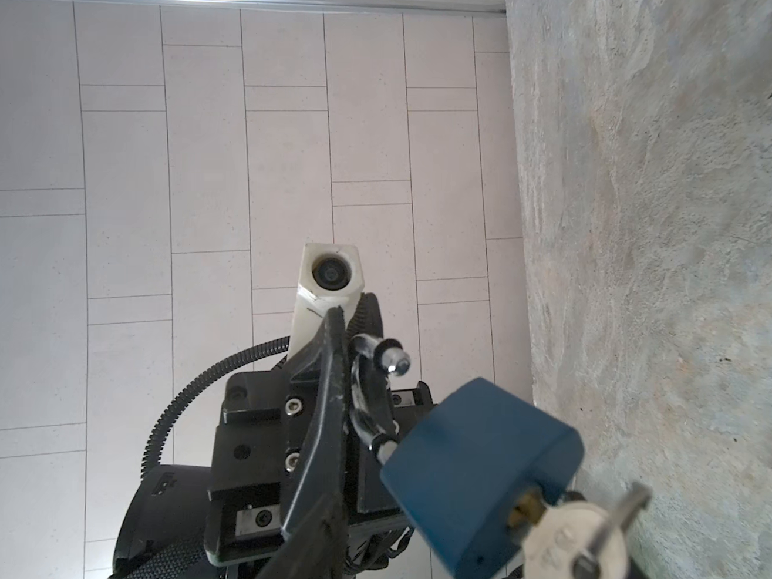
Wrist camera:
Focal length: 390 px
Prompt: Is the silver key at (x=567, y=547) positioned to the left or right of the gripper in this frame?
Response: right

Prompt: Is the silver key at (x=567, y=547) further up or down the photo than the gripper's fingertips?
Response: down

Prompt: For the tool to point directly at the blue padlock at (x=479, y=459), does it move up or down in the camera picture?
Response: up

